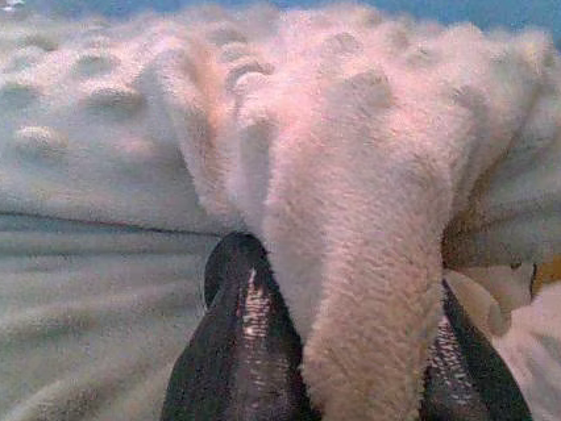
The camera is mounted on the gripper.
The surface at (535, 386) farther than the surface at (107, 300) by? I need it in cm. Around 56.8 cm.
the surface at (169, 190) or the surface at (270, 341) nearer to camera The surface at (270, 341).
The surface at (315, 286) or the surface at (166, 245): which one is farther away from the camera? The surface at (166, 245).
